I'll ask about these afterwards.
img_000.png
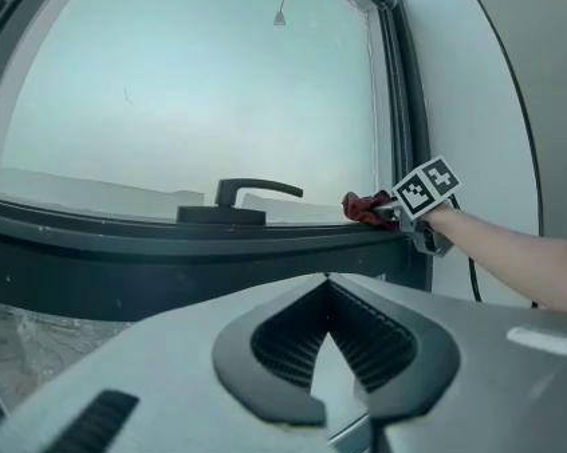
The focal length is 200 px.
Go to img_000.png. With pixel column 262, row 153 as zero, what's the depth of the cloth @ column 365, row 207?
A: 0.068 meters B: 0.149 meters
A: 0.068 meters
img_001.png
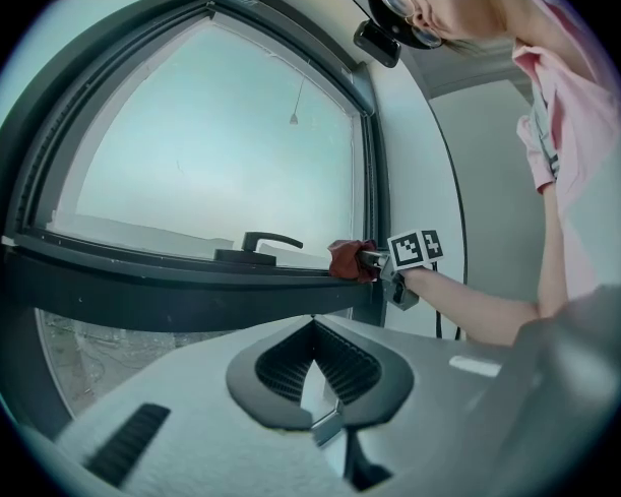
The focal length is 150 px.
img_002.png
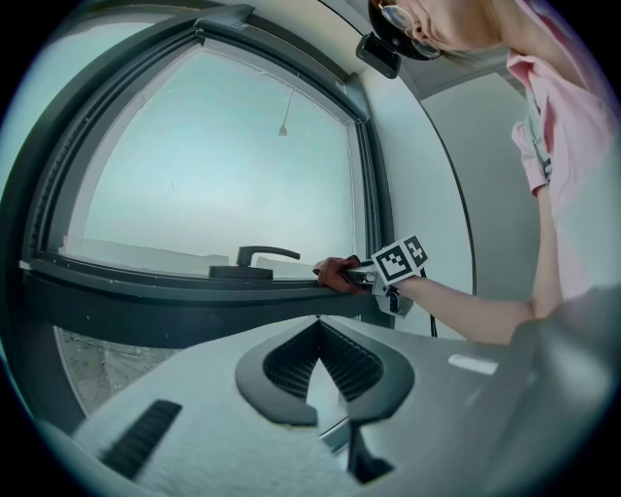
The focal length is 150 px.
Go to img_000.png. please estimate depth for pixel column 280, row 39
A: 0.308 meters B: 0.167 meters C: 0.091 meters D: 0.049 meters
A: 0.308 meters
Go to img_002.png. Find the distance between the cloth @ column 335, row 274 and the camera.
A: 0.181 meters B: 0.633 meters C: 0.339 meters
C: 0.339 meters
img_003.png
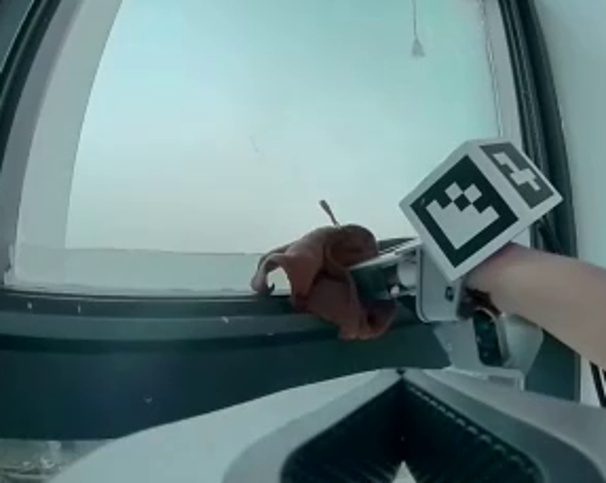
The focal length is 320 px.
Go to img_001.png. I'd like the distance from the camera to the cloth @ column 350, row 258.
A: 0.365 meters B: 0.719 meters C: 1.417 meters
A: 0.365 meters
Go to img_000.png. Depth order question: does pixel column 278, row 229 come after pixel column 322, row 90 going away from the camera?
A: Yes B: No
B: No
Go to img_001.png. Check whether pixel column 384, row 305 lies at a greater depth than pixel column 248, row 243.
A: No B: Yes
B: Yes
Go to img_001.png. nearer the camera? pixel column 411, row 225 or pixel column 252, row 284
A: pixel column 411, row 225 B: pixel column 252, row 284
B: pixel column 252, row 284
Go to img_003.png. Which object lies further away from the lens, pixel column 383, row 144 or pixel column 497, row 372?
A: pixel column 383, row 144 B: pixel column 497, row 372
A: pixel column 383, row 144
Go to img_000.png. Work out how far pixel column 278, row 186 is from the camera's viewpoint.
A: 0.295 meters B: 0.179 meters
A: 0.295 meters
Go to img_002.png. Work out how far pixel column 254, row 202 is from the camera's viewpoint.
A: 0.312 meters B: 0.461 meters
A: 0.312 meters
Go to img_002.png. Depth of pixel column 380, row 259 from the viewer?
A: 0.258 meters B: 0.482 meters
A: 0.258 meters
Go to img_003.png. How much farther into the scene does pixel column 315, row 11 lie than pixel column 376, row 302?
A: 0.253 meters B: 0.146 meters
B: 0.146 meters
